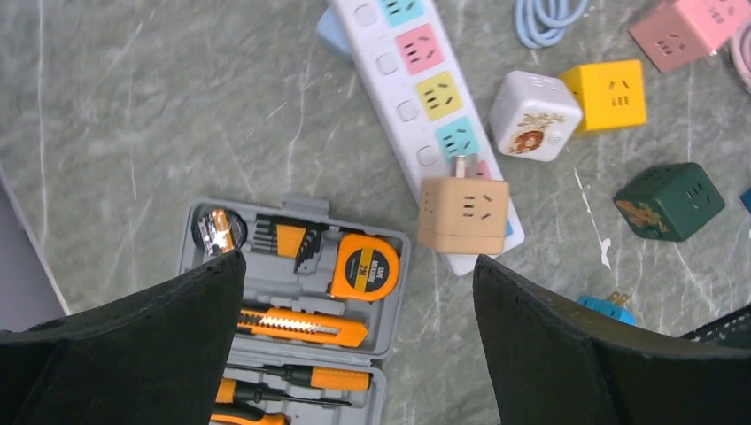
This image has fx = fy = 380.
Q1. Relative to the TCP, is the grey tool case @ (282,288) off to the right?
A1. nope

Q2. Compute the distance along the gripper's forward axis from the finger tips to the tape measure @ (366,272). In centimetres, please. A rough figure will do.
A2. 10 centimetres

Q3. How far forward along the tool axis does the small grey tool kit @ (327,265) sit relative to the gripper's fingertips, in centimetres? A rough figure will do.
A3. 10 centimetres

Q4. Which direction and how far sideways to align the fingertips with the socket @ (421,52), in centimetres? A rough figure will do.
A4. right 4 centimetres

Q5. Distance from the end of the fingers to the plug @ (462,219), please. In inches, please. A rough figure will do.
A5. 6 inches

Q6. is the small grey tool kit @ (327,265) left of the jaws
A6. yep

